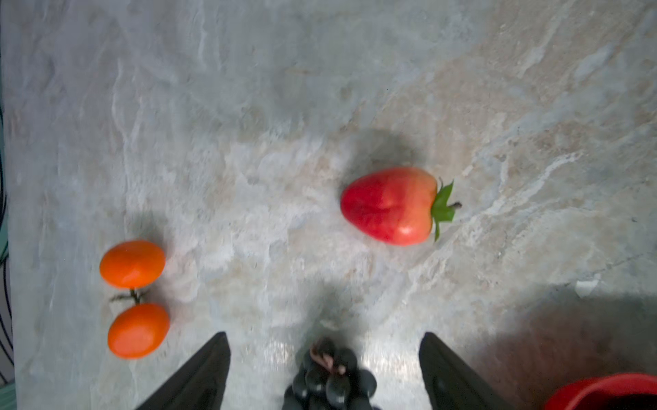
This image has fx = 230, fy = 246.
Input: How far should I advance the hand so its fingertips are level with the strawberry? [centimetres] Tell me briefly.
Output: Around 9.1 centimeters forward.
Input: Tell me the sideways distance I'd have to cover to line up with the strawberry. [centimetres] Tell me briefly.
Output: It comes to 4.8 centimeters right.
